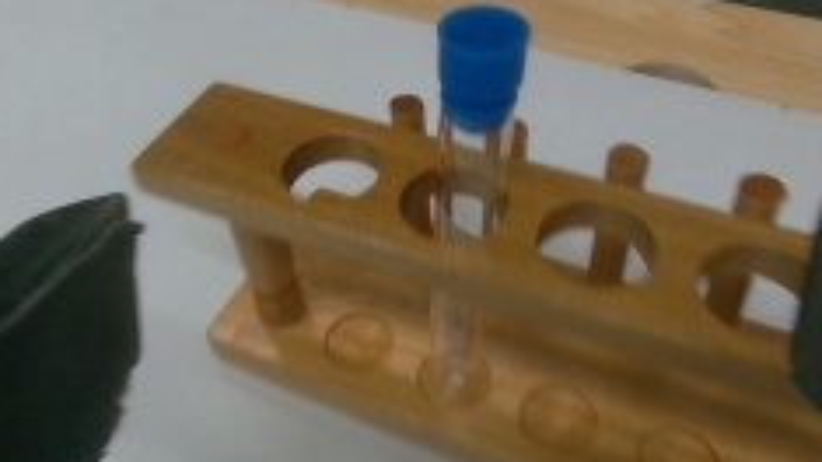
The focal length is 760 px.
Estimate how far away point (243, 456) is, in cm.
21.5
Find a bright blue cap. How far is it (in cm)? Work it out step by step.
Location: (484, 29)
Edges: (484, 5), (484, 131)
Span in the image = 131 - 5 = 126 px
True span ≈ 2.2 cm
Distance = focal length * true span / span in the image = 760 * 2.2 / 126 = 13.3 cm
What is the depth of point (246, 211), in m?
0.17
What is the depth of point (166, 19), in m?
0.38
